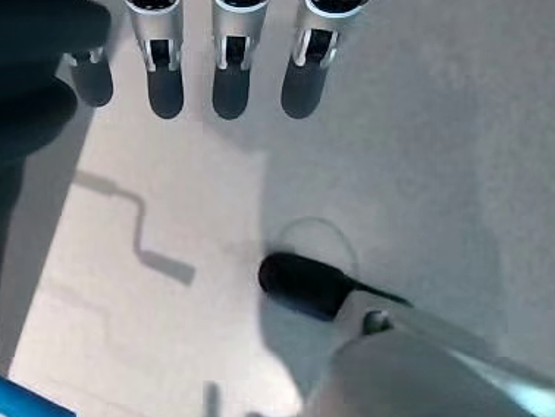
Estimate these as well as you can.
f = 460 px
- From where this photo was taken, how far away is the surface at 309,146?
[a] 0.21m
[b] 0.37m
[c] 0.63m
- c
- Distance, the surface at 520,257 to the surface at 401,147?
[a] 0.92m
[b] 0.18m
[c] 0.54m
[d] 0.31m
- b
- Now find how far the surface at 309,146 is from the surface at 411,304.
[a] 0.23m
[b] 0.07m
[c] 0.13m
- a
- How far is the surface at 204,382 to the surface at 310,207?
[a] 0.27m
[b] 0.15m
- a
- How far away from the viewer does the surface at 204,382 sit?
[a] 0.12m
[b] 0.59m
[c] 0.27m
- b
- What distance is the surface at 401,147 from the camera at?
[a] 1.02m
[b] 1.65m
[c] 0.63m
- c
